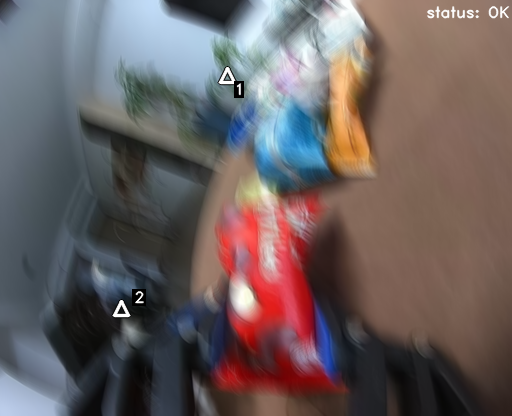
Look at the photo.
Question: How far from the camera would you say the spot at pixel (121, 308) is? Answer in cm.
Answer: about 244.7cm

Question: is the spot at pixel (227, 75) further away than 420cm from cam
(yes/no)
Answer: no

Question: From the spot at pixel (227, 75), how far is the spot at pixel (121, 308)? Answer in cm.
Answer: about 309.7cm

